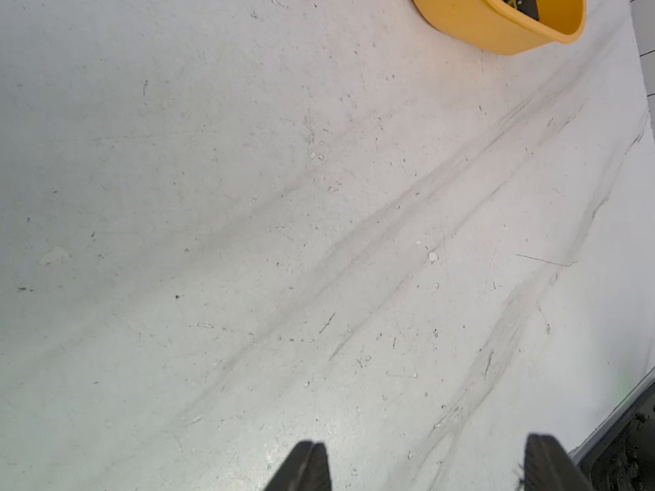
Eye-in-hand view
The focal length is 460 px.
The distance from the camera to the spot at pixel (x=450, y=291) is 319 mm.
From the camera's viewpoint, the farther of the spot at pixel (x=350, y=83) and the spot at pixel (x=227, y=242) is the spot at pixel (x=350, y=83).
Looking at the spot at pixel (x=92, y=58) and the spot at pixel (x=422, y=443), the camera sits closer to the spot at pixel (x=92, y=58).
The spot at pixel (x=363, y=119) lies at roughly 286 mm from the camera.
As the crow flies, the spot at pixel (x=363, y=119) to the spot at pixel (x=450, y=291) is 128 mm.
